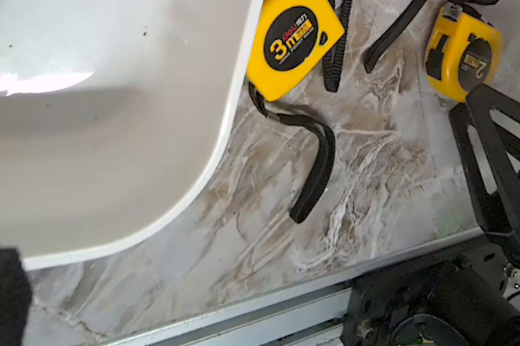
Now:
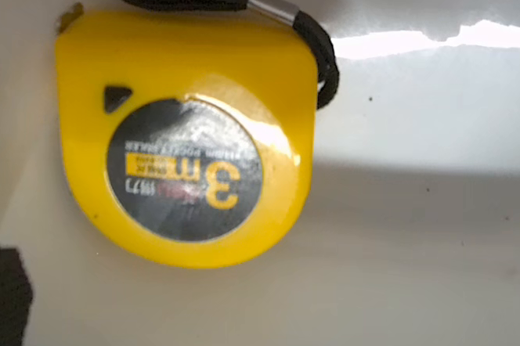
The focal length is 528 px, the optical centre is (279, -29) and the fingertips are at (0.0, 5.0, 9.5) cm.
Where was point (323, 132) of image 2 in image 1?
out of view
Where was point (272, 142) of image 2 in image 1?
out of view
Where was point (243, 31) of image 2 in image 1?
out of view
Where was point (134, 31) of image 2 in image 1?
out of view
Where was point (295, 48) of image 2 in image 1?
out of view
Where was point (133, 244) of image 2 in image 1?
out of view
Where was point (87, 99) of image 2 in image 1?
out of view
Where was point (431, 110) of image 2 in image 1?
[48, 52]
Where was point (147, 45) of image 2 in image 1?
out of view
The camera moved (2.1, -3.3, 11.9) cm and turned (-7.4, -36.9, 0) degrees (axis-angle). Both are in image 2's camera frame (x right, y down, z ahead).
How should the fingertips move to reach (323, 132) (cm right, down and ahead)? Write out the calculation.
Same point in image 1: out of view, so can't triangulate
Depth ~ 14.2 cm
Right of the camera ~ 1.2 cm
Down from the camera ~ 4.0 cm
From the fingertips = (right, down, depth) - fingertips = (1.2, 4.0, 14.2) - (0.0, 5.0, 9.5) = (1.2, -1.0, 4.7) cm
Between the fingers? no
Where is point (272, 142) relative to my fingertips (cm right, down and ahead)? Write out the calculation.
Same point in image 1: out of view, so can't triangulate
Depth ~ 11.4 cm
Right of the camera ~ -0.1 cm
Down from the camera ~ 3.4 cm
From the fingertips = (right, down, depth) - fingertips = (-0.1, 3.4, 11.4) - (0.0, 5.0, 9.5) = (-0.1, -1.6, 1.9) cm
Between the fingers? no
